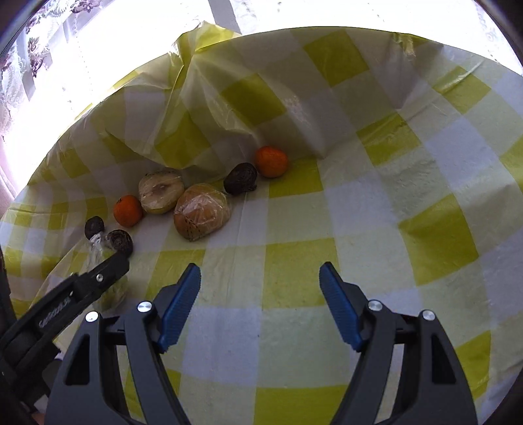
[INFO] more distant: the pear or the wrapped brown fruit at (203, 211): pear
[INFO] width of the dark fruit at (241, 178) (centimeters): 3.9
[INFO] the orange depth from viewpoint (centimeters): 21.0
